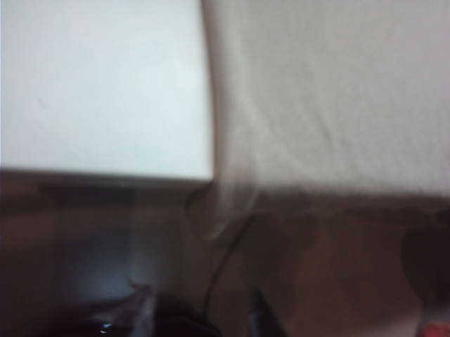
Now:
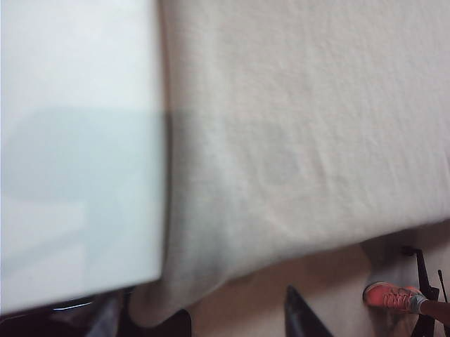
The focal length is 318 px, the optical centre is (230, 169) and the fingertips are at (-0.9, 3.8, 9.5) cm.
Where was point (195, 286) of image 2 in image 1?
[236, 192]
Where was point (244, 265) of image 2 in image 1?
[270, 183]
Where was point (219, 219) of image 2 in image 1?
[249, 145]
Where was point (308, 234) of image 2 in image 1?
[319, 175]
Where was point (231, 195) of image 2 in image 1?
[257, 132]
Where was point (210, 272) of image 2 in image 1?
[246, 180]
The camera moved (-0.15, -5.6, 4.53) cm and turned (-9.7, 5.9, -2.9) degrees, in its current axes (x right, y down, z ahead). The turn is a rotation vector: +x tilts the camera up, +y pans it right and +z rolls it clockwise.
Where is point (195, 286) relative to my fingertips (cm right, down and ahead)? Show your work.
Same point in image 1: (236, 192)
Lens distortion: small
Without the rotation = (236, 192) rotated by (9.7, -5.9, 2.9) degrees = (203, 137)
Disparity in y = 137 - 286 = -149 px
Pixels from centre = 137 - 169 = -32 px
Depth = (focal length × move down - pixels from centre × move ahead) / disparity = (318 × (-5.6) - (-32) × 4.53) / (-149) = (-1780.8 - (-144.96)) / (-149) = -1635.84 / (-149) = 11.0 cm
Right of the camera = (x - centre x) × depth / focal length = (195 - 230) × 11.0 / 318 = -1.2 cm
Down from the camera = (y - centre y) × depth / focal length = (286 - 169) × 11.0 / 318 = 4.0 cm
Offset = (right, down, depth) - fingertips = (-1.2, 4.0, 11.0) - (-0.9, 3.8, 9.5) = (-0.3, 0.2, 1.5) cm
Is that point where the fingertips would close? maybe
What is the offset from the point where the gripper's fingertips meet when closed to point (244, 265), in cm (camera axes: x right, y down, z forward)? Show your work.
Same point in image 1: (270, 183)
Lens distortion: small
Without the rotation = (270, 183) rotated by (9.7, -5.9, 2.9) degrees = (238, 130)
Disparity in y = 130 - 265 = -135 px
Pixels from centre = 130 - 169 = -39 px
Depth = (focal length × move down - pixels from centre × move ahead) / disparity = (318 × (-5.6) - (-39) × 4.53) / (-135) = (-1780.8 - (-176.67)) / (-135) = -1604.13 / (-135) = 11.9 cm
Right of the camera = (x - centre x) × depth / focal length = (244 - 230) × 11.9 / 318 = 0.5 cm
Down from the camera = (y - centre y) × depth / focal length = (265 - 169) × 11.9 / 318 = 3.6 cm
Offset = (right, down, depth) - fingertips = (0.5, 3.6, 11.9) - (-0.9, 3.8, 9.5) = (1.4, -0.2, 2.4) cm
Is that point where the fingertips would close? no
